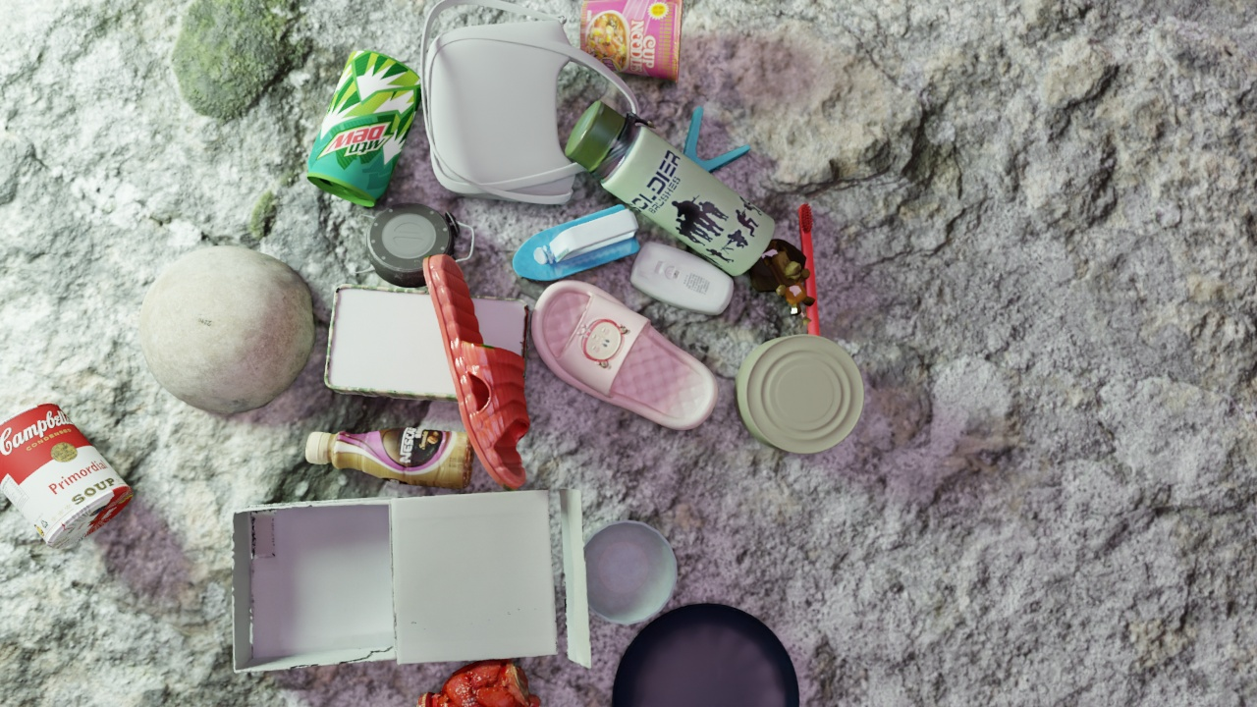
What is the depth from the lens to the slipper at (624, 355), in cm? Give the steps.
Edges: (534, 304), (709, 416)
Physical size across the line of sight ~ 22.2 cm
Apparent size = sqrt((709 - 534)**2 + (416 - 304)**2) = 208 px
Focal length ~ 900 px
Distance = focal length * physical size / apparent size = 900 * 22.2 / 208 = 96.1 cm
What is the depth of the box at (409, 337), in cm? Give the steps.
Edges: (327, 336), (524, 353)
Physical size across the line of sight ~ 20.9 cm
Apparent size = sqrt((524 - 327)**2 + (353 - 336)**2) = 198 px
Distance = focal length * physical size / apparent size = 900 * 20.9 / 198 = 95.0 cm
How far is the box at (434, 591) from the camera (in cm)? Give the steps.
Edges: (232, 582), (585, 577)
Physical size across the line of sight ~ 35.3 cm
Apparent size = sqrt((585 - 232)**2 + (582 - 577)**2) = 353 px
Distance = focal length * physical size / apparent size = 900 * 35.3 / 353 = 90.0 cm
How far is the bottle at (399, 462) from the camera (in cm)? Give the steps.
Edges: (306, 446), (471, 462)
Physical size across the line of sight ~ 17.2 cm
Apparent size = sqrt((471 - 306)**2 + (462 - 446)**2) = 166 px
Distance = focal length * physical size / apparent size = 900 * 17.2 / 166 = 93.3 cm
